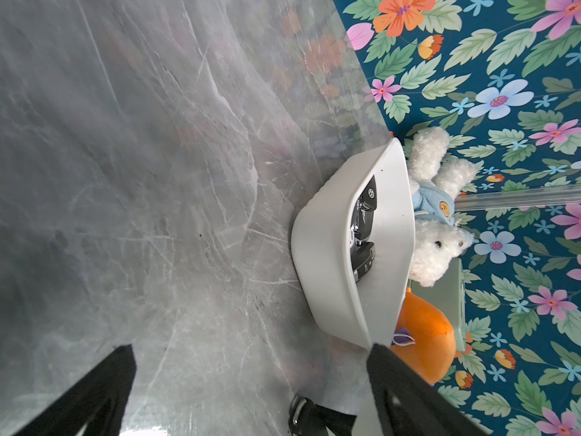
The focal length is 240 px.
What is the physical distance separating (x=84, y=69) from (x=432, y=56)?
0.537m

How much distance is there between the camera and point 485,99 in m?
0.539

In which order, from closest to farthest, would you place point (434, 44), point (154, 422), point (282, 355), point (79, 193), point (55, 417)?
point (55, 417) < point (79, 193) < point (154, 422) < point (282, 355) < point (434, 44)

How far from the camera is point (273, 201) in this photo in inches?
9.02

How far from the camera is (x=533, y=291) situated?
714 mm

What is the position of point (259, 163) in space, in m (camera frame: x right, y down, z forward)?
(-0.029, -0.045, 0.216)

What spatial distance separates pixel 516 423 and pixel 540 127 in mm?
625

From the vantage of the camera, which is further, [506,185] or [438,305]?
[506,185]

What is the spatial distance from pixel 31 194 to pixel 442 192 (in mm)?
640

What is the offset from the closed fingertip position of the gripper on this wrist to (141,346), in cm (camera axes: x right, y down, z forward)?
(-7.0, 1.6, 3.1)

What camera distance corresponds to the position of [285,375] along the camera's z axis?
228 mm

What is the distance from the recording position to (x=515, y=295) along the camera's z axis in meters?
0.728

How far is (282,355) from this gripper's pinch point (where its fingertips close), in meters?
0.149

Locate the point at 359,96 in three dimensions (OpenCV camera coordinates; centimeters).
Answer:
(11.4, -19.4, 43.7)

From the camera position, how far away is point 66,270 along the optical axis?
0.100m

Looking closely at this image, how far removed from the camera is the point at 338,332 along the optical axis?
0.825 feet

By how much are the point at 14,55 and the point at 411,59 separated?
54.8cm

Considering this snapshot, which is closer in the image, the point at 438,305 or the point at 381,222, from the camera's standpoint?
the point at 381,222

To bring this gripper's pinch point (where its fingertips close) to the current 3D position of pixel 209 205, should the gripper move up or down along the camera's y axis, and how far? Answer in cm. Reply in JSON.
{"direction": "up", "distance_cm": 5.9}

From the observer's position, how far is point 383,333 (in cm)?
27.1

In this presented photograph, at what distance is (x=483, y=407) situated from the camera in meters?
0.677

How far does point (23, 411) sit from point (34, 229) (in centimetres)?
7.1

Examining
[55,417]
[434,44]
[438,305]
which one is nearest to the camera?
[55,417]

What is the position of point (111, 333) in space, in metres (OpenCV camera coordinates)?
(-0.093, 0.056, 0.114)

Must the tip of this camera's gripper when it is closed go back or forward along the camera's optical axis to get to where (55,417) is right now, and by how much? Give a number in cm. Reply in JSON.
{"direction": "back", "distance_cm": 4.1}

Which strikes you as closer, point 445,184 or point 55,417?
point 55,417

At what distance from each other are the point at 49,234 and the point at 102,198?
0.027 metres
